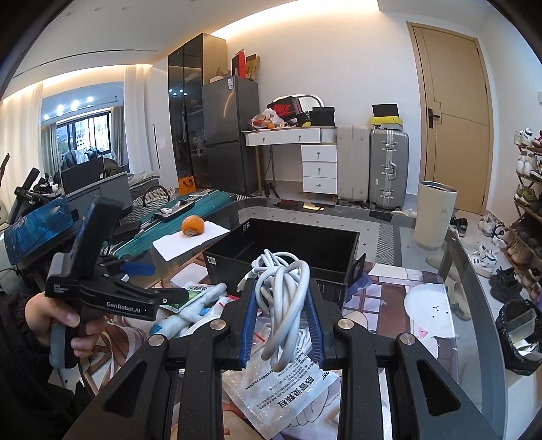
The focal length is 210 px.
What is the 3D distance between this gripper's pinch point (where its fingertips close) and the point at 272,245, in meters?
0.216

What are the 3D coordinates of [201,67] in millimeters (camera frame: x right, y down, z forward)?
(-1029, -2167, 1892)

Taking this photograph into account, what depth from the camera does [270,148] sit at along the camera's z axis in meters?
2.399

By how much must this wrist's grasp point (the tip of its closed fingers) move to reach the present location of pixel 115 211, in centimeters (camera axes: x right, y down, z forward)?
(-15.1, -5.8, 1.3)

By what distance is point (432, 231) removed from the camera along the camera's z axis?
327 mm

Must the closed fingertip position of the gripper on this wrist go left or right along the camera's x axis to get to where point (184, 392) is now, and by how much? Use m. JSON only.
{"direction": "left", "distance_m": 0.029}

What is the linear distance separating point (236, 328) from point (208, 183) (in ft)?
9.408

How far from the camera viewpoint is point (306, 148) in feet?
6.006

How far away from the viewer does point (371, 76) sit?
155.0 cm

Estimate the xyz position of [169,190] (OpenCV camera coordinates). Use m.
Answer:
(-0.649, -0.256, 1.067)

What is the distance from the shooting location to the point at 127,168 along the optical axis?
2.799 meters

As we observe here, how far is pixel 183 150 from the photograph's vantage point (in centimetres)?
259.8

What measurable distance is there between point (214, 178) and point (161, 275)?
2.339m

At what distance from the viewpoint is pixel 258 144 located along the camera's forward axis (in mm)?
2021

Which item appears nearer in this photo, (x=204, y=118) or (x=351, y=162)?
(x=351, y=162)

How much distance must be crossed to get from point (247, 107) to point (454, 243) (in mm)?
2384

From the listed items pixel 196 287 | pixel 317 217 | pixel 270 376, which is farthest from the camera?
pixel 317 217

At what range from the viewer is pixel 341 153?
1.706 meters

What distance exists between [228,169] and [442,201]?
2.311 m

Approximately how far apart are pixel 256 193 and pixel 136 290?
2315 millimetres

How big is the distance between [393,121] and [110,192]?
2000 mm

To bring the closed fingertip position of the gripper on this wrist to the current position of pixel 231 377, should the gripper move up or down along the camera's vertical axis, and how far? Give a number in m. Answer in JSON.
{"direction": "down", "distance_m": 0.084}

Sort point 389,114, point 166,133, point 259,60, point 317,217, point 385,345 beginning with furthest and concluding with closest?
point 166,133 → point 259,60 → point 389,114 → point 317,217 → point 385,345

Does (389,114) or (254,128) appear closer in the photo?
(389,114)

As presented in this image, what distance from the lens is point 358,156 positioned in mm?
1644

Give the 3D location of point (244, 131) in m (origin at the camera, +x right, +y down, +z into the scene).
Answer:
(-0.397, -1.130, 2.047)

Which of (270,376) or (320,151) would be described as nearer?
(270,376)
